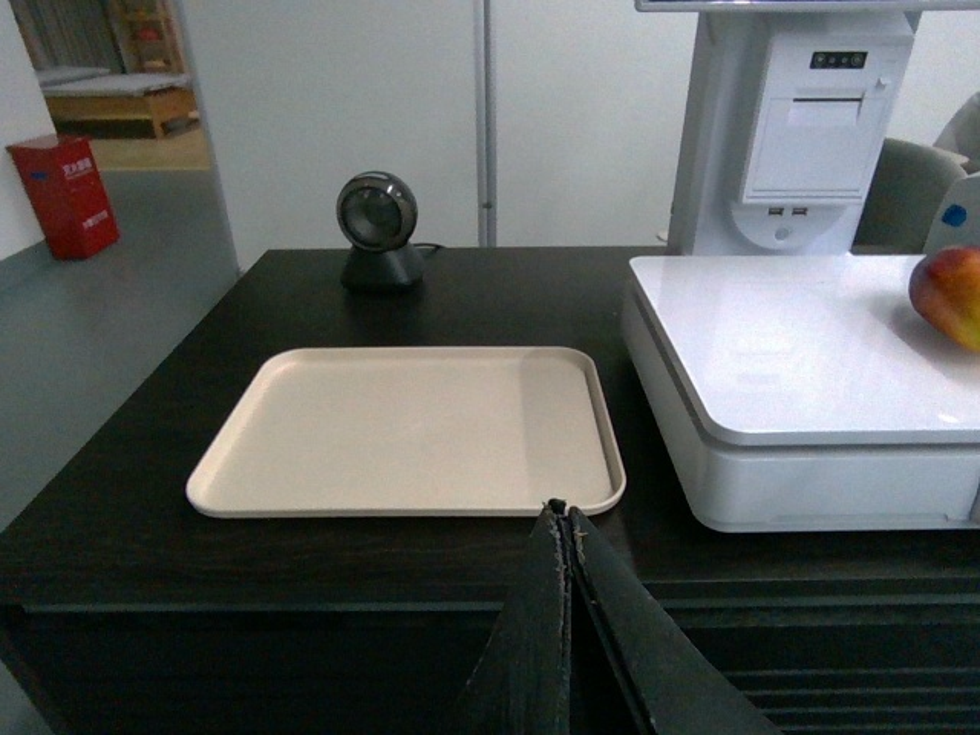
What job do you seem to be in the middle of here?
Possibly weighing or checking out fruit.

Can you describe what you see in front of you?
A dark table holds an empty beige tray, a black device with a round head on a stand, and a large white machine with a flat top. A reddish-yellow fruit rests on the machine's top at the right edge, and the tips of a dark gripper point in from below. Behind the table are pale panels, with a red box on the floor to the left and a wooden bed-like platform further back.

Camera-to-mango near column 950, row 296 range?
The distance between the lens and the mango near column 950, row 296 is 16.1 in.

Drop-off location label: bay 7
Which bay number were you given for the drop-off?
Bay 7.

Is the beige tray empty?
Yes, it's empty.

